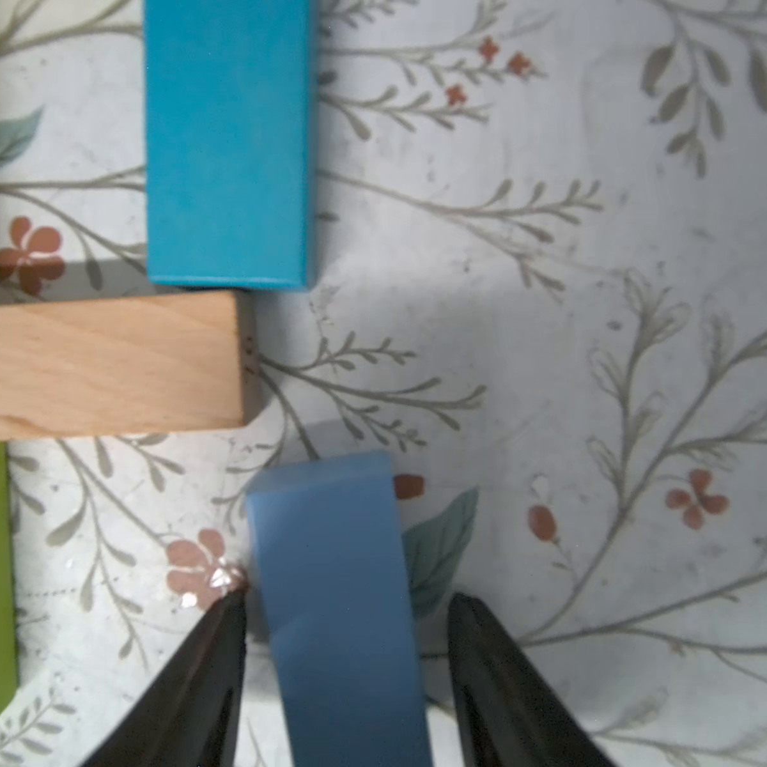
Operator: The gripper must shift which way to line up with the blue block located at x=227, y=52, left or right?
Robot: left
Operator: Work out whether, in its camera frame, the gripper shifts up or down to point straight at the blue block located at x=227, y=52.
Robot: up
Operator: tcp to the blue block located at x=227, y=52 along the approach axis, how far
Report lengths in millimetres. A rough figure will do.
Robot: 28
